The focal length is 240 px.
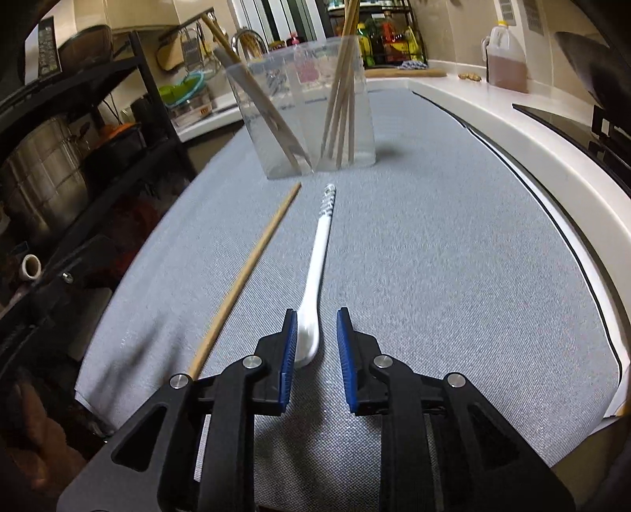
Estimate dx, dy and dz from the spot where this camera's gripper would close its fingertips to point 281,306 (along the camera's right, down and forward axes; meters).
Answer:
(-0.023, -0.005, 0.025)

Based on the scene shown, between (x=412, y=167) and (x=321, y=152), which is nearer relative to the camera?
(x=412, y=167)

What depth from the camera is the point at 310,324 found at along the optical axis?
5.35 inches

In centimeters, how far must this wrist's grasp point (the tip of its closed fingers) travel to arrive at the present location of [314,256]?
5.6

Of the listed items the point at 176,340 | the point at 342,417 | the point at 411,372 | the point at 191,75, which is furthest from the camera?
the point at 191,75

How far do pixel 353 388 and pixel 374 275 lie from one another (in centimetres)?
9.3

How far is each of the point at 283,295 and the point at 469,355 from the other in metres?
0.122

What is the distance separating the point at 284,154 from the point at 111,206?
1.960ft

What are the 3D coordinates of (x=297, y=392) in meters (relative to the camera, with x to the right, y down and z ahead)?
(-0.009, 0.070, 0.112)

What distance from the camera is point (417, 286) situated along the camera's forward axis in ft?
0.458

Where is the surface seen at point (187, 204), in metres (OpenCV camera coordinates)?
(-0.184, -0.076, 0.308)

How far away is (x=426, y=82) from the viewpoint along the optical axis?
430 mm

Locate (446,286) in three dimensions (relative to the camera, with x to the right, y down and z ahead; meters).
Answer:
(0.082, 0.018, 0.134)

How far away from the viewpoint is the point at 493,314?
4.40 inches

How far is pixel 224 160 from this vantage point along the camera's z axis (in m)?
0.411

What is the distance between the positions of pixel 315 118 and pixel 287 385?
25.3cm

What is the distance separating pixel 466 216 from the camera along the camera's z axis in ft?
0.558

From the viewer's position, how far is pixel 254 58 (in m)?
0.178

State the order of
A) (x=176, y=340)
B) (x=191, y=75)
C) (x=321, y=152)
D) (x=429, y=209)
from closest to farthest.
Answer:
(x=176, y=340)
(x=429, y=209)
(x=321, y=152)
(x=191, y=75)

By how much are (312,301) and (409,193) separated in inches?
5.45

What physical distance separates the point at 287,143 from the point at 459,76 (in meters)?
0.753

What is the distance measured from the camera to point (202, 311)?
0.541ft

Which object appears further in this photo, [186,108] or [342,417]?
[186,108]

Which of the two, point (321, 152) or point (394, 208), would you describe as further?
point (321, 152)

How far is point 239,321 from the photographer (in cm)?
15.3

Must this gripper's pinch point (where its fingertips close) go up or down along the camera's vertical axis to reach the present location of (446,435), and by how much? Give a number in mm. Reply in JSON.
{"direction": "down", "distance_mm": 19}

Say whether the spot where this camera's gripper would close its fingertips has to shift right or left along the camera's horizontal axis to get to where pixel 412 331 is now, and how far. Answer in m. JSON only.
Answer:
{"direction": "right", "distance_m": 0.052}
